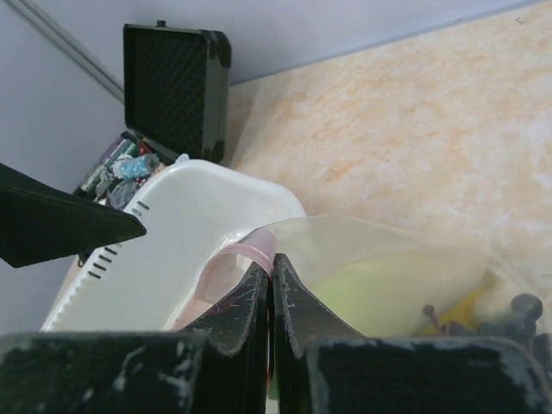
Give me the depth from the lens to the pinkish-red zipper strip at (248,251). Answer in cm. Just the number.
13.5
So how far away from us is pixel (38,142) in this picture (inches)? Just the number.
30.9
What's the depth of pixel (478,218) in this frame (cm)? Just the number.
40.6
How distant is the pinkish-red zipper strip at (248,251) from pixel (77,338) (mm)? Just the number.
102
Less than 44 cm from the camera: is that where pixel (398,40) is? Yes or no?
no
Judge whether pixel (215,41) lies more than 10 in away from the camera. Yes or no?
yes
